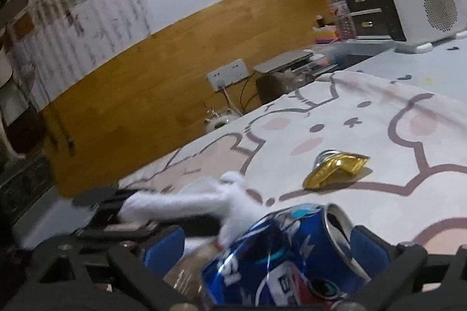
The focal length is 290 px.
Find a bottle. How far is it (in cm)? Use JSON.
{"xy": [337, 2], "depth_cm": 88.7}
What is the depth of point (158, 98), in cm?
114.4
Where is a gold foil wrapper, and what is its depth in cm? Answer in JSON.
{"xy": [341, 166], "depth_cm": 28.0}
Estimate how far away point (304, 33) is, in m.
1.19
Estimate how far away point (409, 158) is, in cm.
27.3
